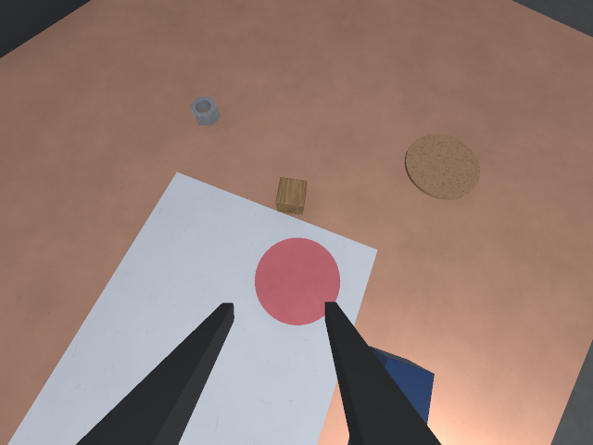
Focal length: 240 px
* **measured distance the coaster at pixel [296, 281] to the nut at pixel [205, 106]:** 0.264 m
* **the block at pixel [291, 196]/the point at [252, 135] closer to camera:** the block at pixel [291, 196]
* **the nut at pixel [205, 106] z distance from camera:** 0.334 m
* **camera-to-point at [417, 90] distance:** 0.353 m
